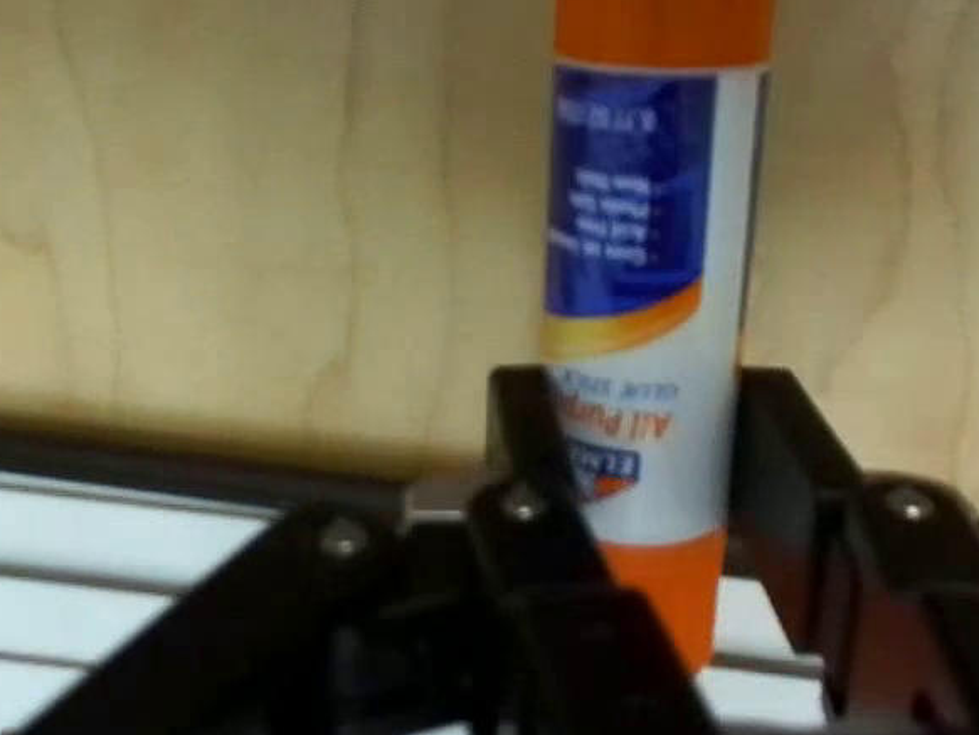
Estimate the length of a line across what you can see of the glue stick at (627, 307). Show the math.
Physical span ≈ 2.4 cm
Edges: (545, 305), (741, 312)
Span in pixels = √((741 - 545)² + (312 - 305)²) = 196 px
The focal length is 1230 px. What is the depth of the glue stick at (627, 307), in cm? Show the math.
Depth = focal length · physical span / span in pixels = 1230 · 2.4 / 196 = 15.1 cm
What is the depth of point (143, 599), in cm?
23.6
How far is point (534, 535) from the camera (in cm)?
12.2
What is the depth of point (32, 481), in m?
0.23
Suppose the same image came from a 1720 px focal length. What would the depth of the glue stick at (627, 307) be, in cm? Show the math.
Depth = focal length · physical span / span in pixels = 1720 · 2.4 / 196 = 21.1 cm
